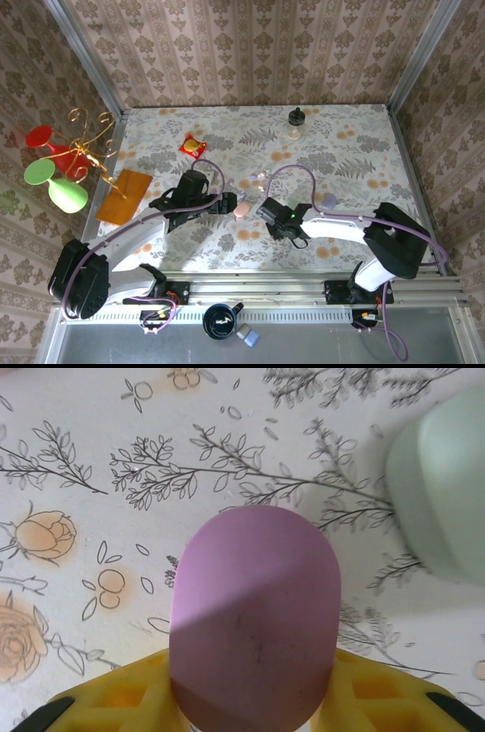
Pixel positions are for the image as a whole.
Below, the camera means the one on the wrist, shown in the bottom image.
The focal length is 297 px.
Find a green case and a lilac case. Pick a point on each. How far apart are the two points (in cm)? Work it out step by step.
Green case: pixel (447, 482), depth ≈ 8.0 cm
Lilac case: pixel (255, 618), depth ≈ 6.7 cm
Offset across the image ≈ 6.3 cm
Depth offset = 8.0 − 6.7 = 1.3 cm
Straight-line distance = √(offset across the image² + depth offset²) = √(6.3² + 1.3²) = 6.4 cm
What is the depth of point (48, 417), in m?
0.10
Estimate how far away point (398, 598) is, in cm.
10.7
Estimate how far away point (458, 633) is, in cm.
10.9
